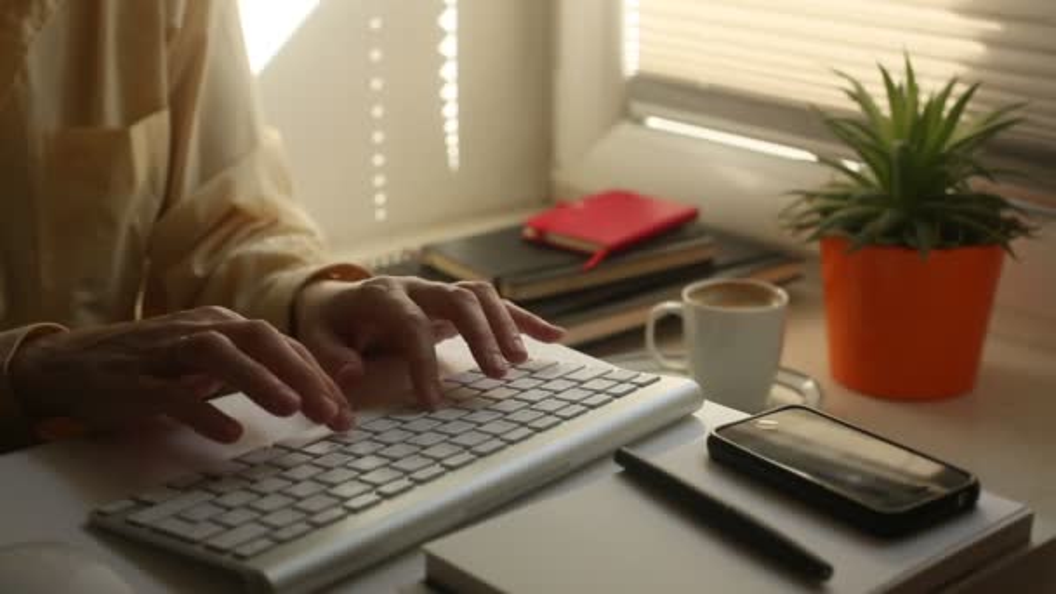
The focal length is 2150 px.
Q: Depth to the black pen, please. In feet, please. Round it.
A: 3
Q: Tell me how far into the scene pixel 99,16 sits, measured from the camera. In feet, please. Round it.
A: 4
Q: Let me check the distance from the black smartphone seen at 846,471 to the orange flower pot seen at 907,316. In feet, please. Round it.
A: 1
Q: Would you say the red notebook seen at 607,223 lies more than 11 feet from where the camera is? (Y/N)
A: N
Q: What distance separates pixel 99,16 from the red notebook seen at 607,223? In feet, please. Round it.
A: 1
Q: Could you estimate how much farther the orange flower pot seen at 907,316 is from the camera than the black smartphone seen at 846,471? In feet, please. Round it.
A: 1
